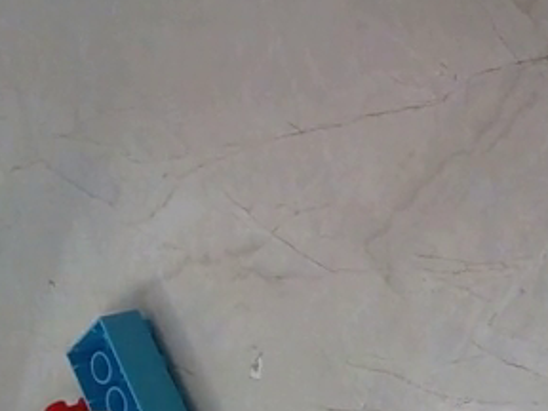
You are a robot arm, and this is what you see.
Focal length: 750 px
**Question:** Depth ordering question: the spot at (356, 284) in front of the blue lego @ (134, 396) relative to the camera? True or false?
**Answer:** True

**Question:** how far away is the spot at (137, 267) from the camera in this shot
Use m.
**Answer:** I'd estimate 0.337 metres.

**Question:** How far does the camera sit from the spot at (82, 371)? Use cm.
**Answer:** 32.9 centimetres or so.

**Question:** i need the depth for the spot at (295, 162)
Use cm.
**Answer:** Depth: 27.2 centimetres.

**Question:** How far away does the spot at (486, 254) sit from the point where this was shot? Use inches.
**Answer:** It's roughly 8.8 inches from the lens.

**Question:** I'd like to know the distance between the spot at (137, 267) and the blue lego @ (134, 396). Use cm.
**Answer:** That's roughly 5.8 centimetres.

